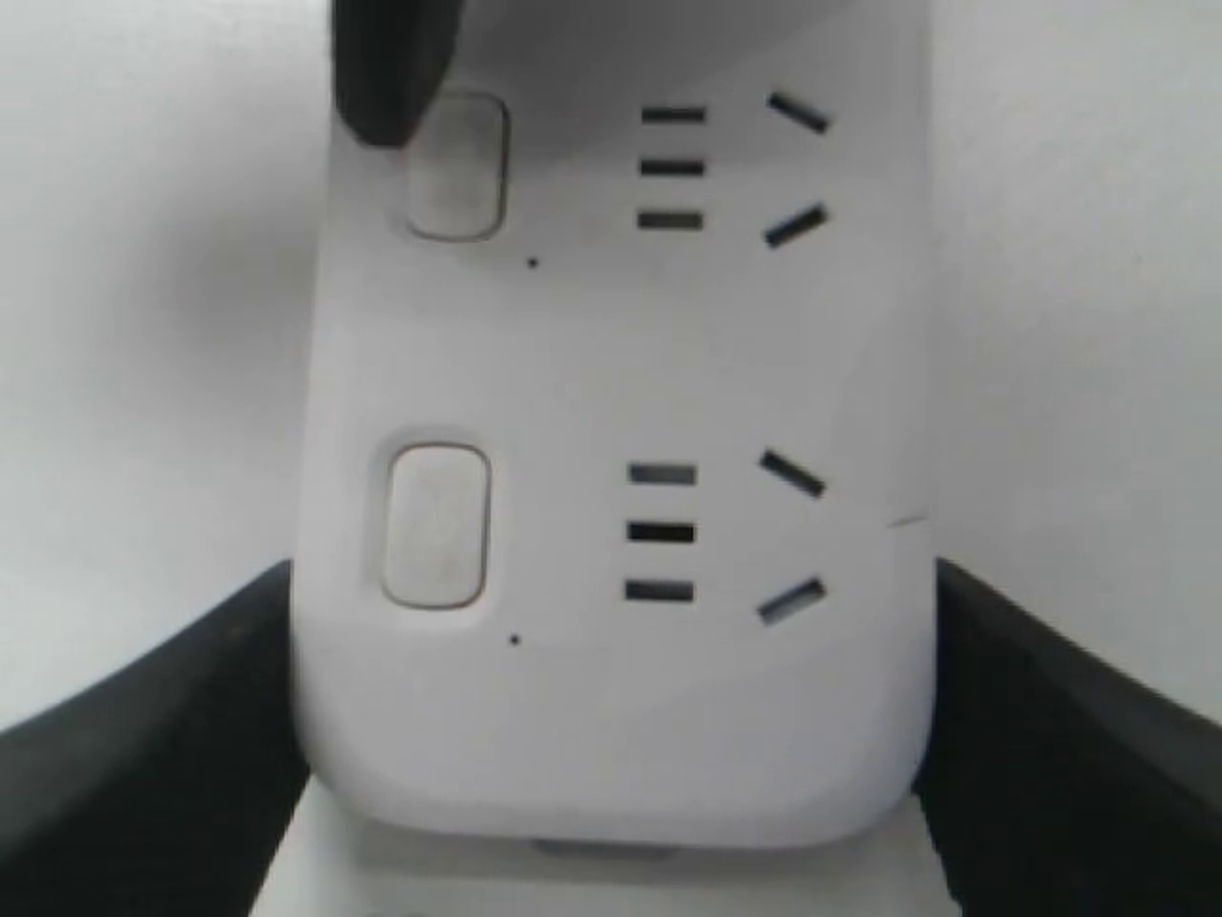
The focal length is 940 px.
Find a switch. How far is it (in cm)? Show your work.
Position in the image: (453, 169)
Opposite edges: (451, 241), (460, 95)
Span in pixels = √((460 - 451)² + (241 - 95)²) = 146 px
True span ≈ 1.7 cm
Distance = focal length · true span / span in pixels = 940 · 1.7 / 146 = 10.9 cm
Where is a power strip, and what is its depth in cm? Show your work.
Position in the image: (613, 383)
Opposite edges: (304, 424), (925, 424)
Span in pixels = 925 - 304 = 621 px
True span ≈ 6.6 cm
Distance = focal length · true span / span in pixels = 940 · 6.6 / 621 = 10.0 cm
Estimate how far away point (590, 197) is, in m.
0.104
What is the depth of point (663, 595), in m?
0.097
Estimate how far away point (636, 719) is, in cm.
9.4
